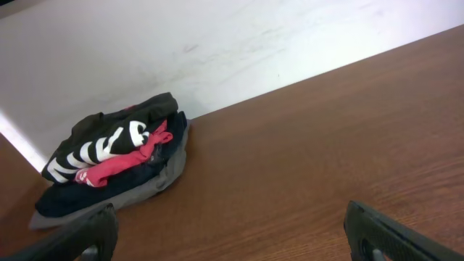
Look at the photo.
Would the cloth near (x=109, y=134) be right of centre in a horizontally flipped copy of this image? yes
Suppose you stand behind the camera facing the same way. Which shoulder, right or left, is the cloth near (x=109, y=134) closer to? left
